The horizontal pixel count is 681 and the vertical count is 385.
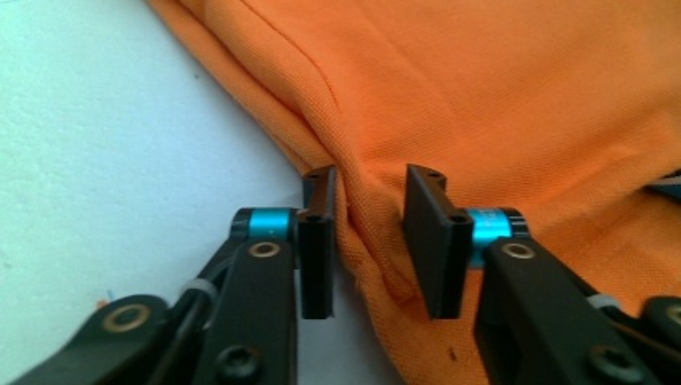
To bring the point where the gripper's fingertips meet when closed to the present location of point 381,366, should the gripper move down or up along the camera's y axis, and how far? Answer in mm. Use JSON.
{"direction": "down", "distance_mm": 38}

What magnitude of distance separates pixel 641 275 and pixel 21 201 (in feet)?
0.66

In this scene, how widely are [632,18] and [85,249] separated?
261 mm

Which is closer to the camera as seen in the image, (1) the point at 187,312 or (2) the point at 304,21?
(1) the point at 187,312

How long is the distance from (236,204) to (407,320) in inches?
2.51

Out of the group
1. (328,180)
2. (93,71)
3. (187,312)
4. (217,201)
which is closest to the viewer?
(187,312)

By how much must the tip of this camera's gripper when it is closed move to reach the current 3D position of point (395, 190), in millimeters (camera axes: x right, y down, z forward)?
(8, -8, -5)

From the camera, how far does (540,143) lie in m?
0.13

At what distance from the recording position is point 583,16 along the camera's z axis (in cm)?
17.3

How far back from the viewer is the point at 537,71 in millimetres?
156

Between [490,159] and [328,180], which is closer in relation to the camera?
[328,180]

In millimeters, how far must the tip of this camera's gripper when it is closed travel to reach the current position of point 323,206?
38

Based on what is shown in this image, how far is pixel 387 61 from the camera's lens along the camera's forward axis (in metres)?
0.14

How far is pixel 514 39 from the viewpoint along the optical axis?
162mm

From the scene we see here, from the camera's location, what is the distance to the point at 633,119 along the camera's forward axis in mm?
150

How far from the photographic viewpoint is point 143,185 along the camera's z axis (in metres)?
0.11

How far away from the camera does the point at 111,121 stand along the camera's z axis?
0.410ft

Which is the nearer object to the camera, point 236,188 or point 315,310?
point 315,310

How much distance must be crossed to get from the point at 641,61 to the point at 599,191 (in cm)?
9.2

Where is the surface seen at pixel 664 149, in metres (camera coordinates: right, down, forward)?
(0.134, -0.018, 0.143)

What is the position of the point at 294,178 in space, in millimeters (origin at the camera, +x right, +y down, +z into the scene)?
(-15, -4, 113)

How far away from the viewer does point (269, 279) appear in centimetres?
6.3

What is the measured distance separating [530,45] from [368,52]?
80 millimetres

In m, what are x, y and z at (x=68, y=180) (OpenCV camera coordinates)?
(-0.088, -0.004, 0.111)

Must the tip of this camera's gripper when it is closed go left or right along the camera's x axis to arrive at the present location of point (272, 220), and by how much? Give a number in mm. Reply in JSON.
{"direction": "left", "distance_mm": 26}

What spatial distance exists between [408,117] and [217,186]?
7.2 centimetres

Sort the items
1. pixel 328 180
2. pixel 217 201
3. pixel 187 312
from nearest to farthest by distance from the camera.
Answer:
pixel 187 312, pixel 328 180, pixel 217 201
